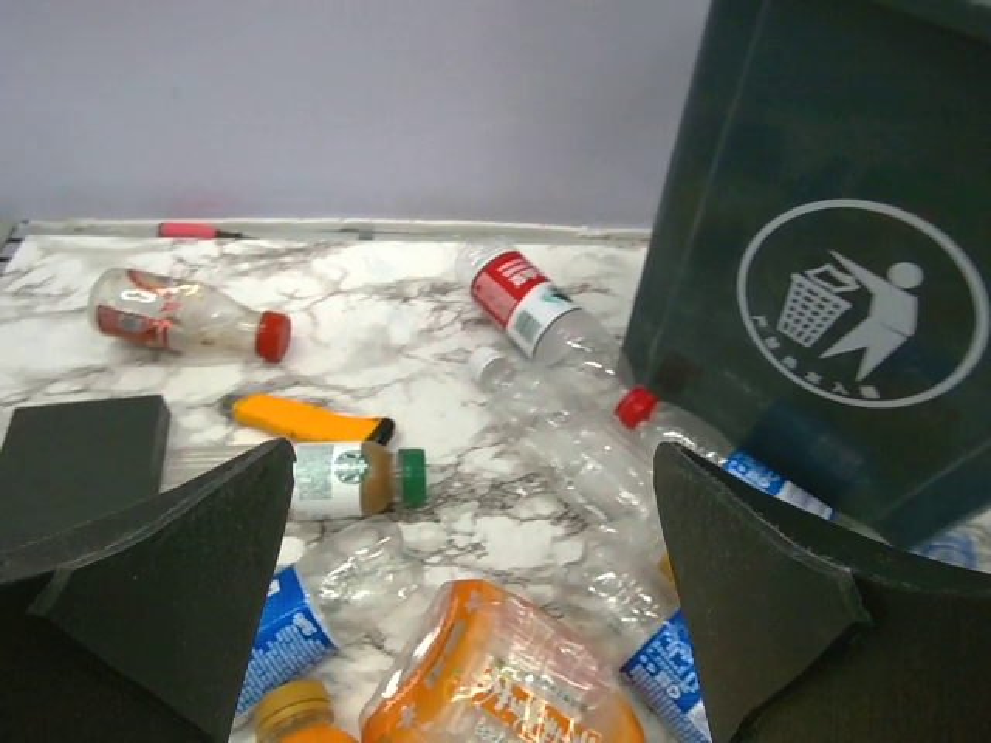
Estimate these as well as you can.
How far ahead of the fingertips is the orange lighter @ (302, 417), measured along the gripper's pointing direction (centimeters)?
approximately 19.6cm
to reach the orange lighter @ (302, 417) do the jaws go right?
no
